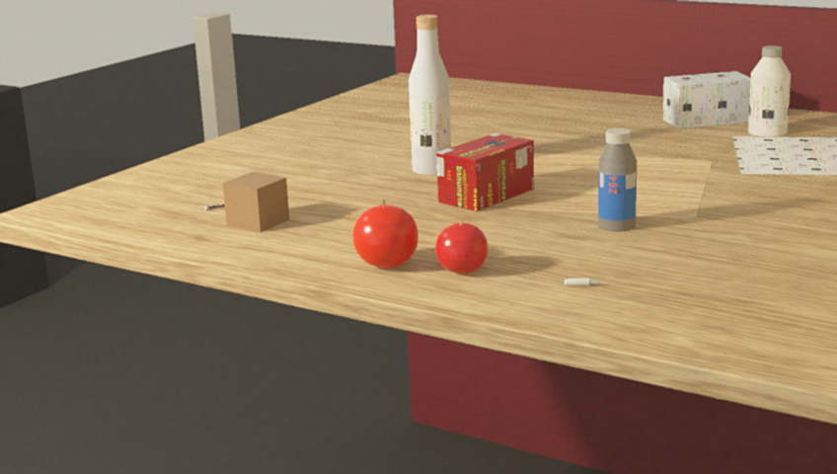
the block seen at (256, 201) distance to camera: 1.63 m
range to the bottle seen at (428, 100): 1.83 m
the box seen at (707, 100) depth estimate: 2.06 m
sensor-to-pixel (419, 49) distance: 1.83 m
